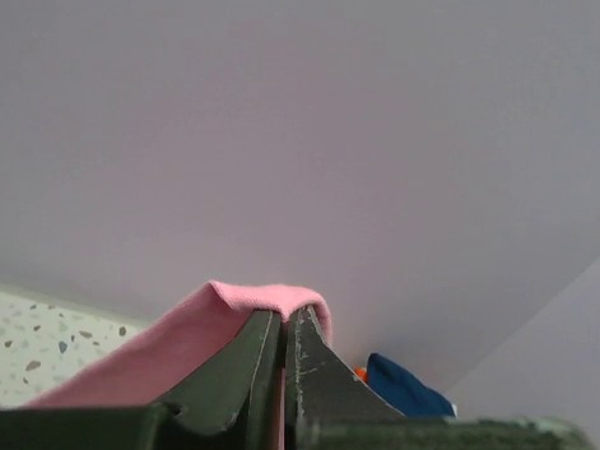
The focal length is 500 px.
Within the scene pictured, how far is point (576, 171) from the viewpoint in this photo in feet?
2.723

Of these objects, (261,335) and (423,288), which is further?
(423,288)

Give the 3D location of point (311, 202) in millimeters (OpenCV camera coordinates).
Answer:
(19, -37, 796)

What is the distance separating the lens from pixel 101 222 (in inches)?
30.14

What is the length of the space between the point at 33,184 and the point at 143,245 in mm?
180

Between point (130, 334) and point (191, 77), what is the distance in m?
0.453

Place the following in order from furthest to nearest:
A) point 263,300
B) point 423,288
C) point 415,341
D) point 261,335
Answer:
point 415,341, point 423,288, point 263,300, point 261,335

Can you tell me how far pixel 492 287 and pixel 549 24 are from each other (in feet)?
1.667

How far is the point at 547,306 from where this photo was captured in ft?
3.407

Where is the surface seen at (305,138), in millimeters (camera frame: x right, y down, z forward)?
(8, -126, 725)

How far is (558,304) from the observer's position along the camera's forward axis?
40.18 inches

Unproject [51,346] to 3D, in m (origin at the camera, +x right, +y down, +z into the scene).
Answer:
(-0.376, 0.183, 0.758)

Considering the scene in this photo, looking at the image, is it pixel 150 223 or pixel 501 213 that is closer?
pixel 150 223

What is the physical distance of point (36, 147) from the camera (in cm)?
68.1

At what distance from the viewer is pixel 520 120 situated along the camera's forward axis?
75.5 cm

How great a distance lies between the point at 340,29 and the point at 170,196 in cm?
34.5

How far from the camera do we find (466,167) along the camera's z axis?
795mm

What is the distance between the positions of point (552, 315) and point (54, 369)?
939 mm

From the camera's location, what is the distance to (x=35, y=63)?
61.5cm

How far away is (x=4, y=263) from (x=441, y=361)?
884 millimetres

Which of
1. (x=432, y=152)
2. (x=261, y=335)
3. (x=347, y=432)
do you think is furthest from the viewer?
(x=432, y=152)

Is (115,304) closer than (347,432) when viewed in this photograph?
No

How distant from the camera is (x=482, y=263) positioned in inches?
36.74
